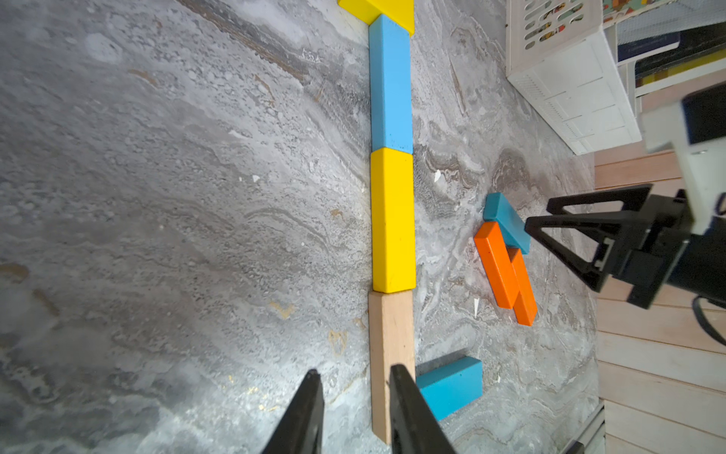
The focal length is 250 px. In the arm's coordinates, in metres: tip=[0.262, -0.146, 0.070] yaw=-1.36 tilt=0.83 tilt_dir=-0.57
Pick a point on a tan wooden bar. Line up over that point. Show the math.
Tan wooden bar: pixel (390, 337)
Going straight down, the gripper lands at: (294, 338)
Gap right in the image: about 0.059 m
Gap up in the image: about -0.007 m
Image right, in the arm's axes = (cos(yaw), sin(yaw)) = (cos(-1.36), sin(-1.36)) = (0.209, -0.978)
Image up, in the arm's axes = (-sin(yaw), cos(yaw)) = (0.978, 0.209)
Move = gap right * image right + gap up * image up = 0.059 * (0.209, -0.978) + (-0.007) * (0.978, 0.209) = (0.005, -0.059) m
Target = tip + move = (0.262, -0.146) + (0.005, -0.059) = (0.267, -0.205) m
Length of the move = sqrt(0.005^2 + (-0.059)^2) = 0.059 m
Already lined up (within 0.02 m)? 0.059 >= 0.02, so no
